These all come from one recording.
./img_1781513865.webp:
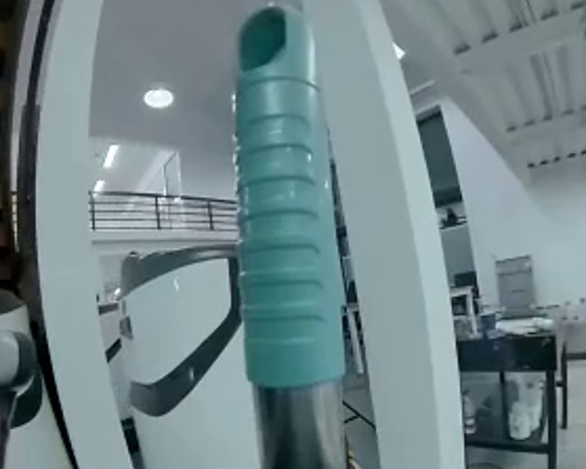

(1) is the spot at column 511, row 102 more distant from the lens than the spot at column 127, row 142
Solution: No
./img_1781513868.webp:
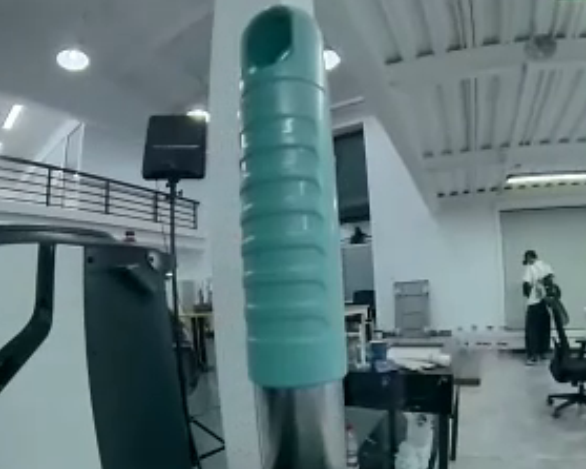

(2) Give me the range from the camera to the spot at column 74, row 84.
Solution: 5.54 m
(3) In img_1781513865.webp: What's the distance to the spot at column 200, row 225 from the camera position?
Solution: 7.42 m
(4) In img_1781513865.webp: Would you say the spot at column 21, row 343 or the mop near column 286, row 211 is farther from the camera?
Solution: The spot at column 21, row 343
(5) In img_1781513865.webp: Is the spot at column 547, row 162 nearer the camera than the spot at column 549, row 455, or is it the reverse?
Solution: The spot at column 549, row 455
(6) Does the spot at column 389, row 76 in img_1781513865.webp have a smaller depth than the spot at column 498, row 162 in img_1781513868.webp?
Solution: Yes
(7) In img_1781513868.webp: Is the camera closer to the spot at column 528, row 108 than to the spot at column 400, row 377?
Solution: No
